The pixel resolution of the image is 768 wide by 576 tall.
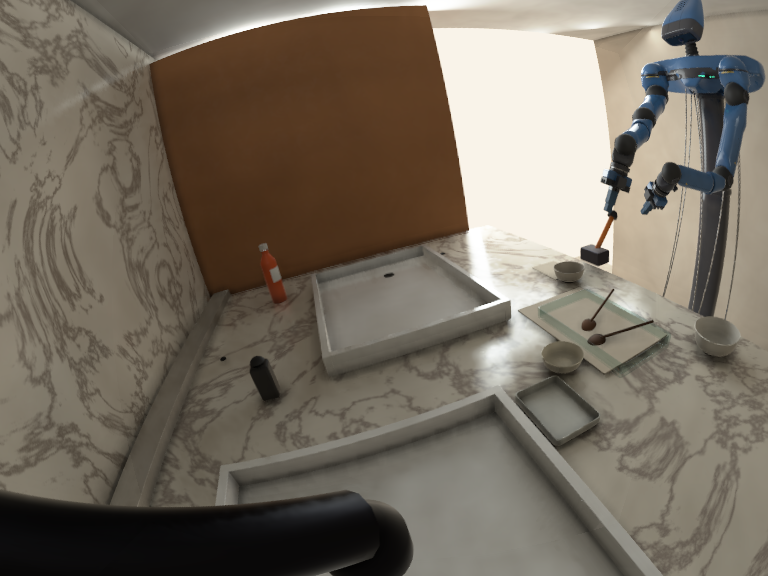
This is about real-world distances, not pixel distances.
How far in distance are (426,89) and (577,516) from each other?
5.245 feet

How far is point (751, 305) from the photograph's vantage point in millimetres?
1319

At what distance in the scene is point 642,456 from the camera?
0.384m

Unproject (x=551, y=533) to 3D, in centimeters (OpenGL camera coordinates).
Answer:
(21.0, -30.8, -32.3)

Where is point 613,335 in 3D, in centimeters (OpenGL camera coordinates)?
(52.0, -10.8, -66.2)

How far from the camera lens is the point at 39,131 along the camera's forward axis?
16.92 inches

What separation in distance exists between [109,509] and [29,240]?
707 millimetres

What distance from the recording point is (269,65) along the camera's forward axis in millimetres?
1202

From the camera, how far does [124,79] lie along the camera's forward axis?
2.735ft

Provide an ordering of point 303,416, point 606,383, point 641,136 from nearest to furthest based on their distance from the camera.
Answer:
point 606,383, point 303,416, point 641,136

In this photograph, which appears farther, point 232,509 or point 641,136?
point 641,136

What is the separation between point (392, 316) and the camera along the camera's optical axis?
0.967 m

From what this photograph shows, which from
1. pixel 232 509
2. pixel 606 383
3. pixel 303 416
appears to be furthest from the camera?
pixel 303 416

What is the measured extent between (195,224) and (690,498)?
1.746 meters

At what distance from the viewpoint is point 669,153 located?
1.717 meters

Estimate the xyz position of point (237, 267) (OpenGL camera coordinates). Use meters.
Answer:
(-0.659, 0.092, -1.463)

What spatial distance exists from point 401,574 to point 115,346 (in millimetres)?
852

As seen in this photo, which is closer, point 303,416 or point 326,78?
point 303,416

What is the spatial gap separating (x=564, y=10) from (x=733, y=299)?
83.43 inches

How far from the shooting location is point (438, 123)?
4.781 ft

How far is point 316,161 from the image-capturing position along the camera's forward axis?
1.396 meters

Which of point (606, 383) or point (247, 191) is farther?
point (247, 191)

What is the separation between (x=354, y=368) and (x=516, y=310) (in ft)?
1.482
